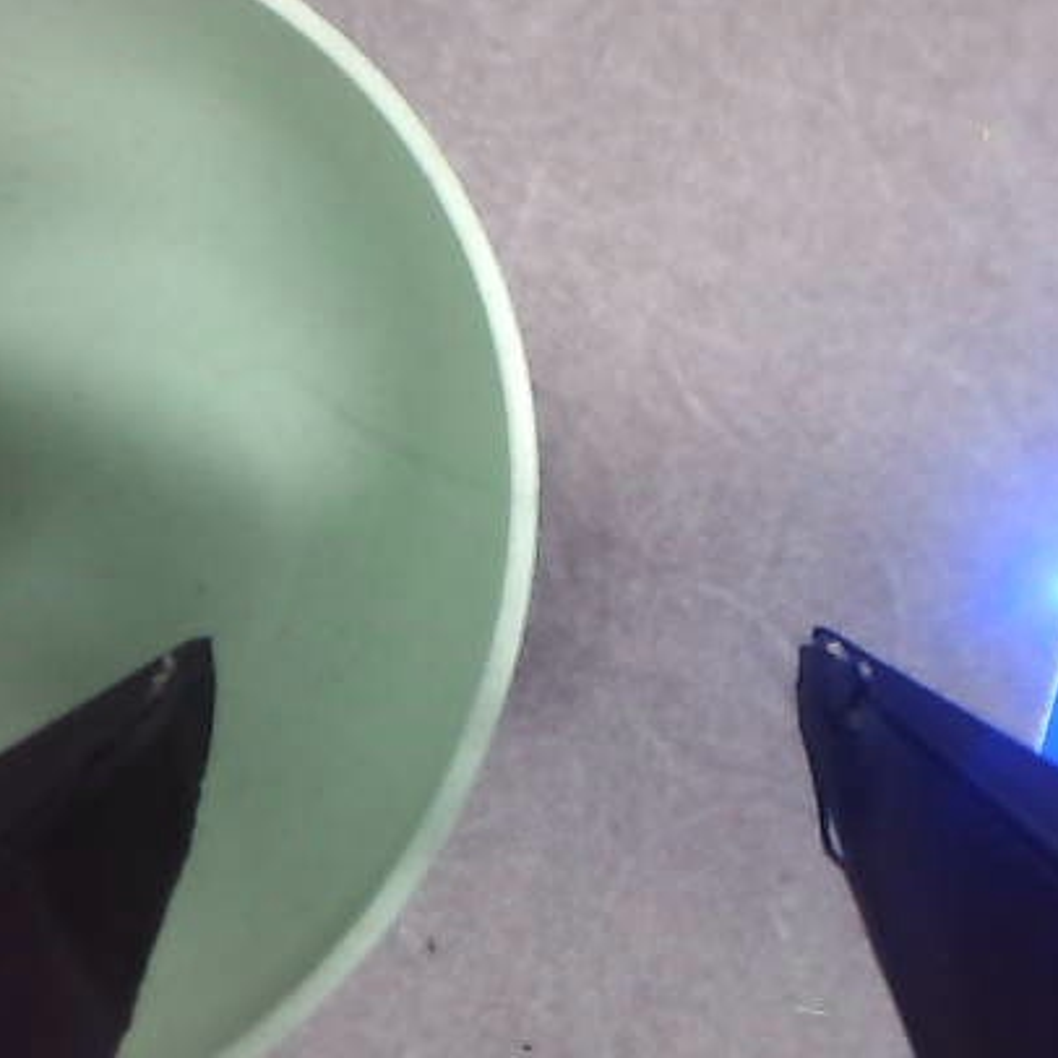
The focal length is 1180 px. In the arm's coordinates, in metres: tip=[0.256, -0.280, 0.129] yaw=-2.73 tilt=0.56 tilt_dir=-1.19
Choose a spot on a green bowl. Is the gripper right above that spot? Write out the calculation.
Green bowl: pixel (92, 340)
Where the gripper would land: (506, 672)
Offset right in the image ≈ -0.072 m
Offset up in the image ≈ 0.059 m
Image right, in the arm's axes = (cos(yaw), sin(yaw)) = (cos(-2.73), sin(-2.73)) = (-0.916, -0.400)
Image up, in the arm's axes = (-sin(yaw), cos(yaw)) = (0.400, -0.916)
Move = offset right · image right + offset up · image up = -0.072 · (-0.916, -0.400) + 0.059 · (0.400, -0.916) = (0.090, -0.025) m
New position = tip + move = (0.256, -0.280) + (0.090, -0.025) = (0.346, -0.305) m
Distance to move = √(0.090² + (-0.025)²) = 0.093 m
Lined up (within 0.02 m)? 0.093 ≥ 0.02, so no
